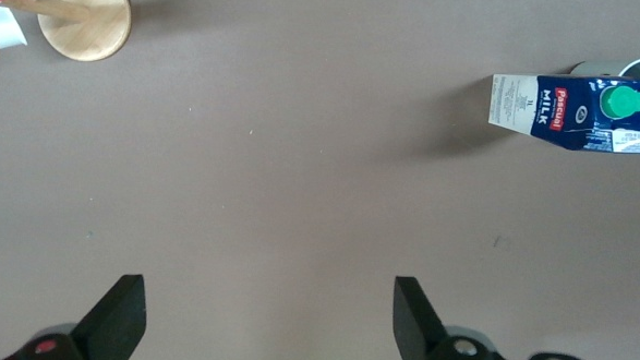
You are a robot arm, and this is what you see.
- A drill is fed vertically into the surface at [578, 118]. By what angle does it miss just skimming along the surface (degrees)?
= 5
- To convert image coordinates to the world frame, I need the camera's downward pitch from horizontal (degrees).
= 74
